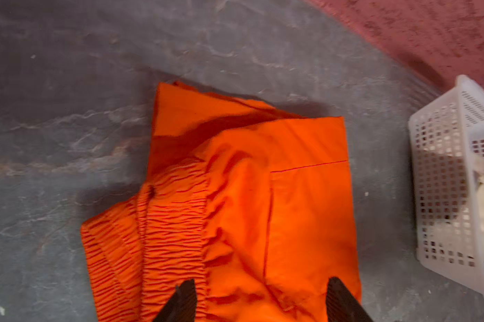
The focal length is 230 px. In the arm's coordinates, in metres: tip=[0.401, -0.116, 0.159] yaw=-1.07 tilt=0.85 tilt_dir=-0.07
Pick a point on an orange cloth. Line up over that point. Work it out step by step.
Orange cloth: pixel (237, 217)
Where the gripper would land: (180, 252)
Error right in the image ≈ 0.056 m
Error up in the image ≈ 0.027 m
Image right, in the arm's axes = (cos(yaw), sin(yaw)) = (cos(-1.07), sin(-1.07)) = (0.480, -0.877)
Image up, in the arm's axes = (-sin(yaw), cos(yaw)) = (0.877, 0.480)
Move = error right × image right + error up × image up = 0.056 × (0.480, -0.877) + 0.027 × (0.877, 0.480) = (0.051, -0.036) m
New position = tip + move = (0.401, -0.116) + (0.051, -0.036) = (0.452, -0.152) m
Length of the move = √(0.051² + (-0.036)²) = 0.062 m
Already lined up (within 0.02 m)? 0.062 ≥ 0.02, so no
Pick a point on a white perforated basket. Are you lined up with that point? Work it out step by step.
White perforated basket: pixel (461, 124)
Where the gripper would land: (180, 252)
Error right in the image ≈ 0.407 m
Error up in the image ≈ 0.160 m
Image right, in the arm's axes = (cos(yaw), sin(yaw)) = (cos(-1.07), sin(-1.07)) = (0.480, -0.877)
Image up, in the arm's axes = (-sin(yaw), cos(yaw)) = (0.877, 0.480)
Move = error right × image right + error up × image up = 0.407 × (0.480, -0.877) + 0.160 × (0.877, 0.480) = (0.336, -0.280) m
New position = tip + move = (0.401, -0.116) + (0.336, -0.280) = (0.737, -0.396) m
Length of the move = √(0.336² + (-0.280)²) = 0.437 m
Lined up (within 0.02 m)? 0.437 ≥ 0.02, so no
